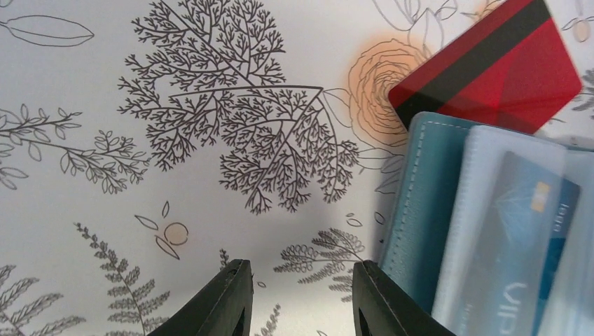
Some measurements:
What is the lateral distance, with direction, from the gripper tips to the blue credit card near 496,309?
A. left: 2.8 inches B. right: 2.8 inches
B. right: 2.8 inches

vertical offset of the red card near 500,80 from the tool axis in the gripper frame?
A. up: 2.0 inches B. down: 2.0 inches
A. up: 2.0 inches

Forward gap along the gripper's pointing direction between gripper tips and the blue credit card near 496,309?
0.3 inches

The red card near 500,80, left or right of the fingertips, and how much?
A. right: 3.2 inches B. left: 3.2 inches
A. right: 3.2 inches

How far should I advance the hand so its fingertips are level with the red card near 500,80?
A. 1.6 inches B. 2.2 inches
B. 2.2 inches

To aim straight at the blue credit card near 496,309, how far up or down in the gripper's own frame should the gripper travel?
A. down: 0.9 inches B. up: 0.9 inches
A. down: 0.9 inches

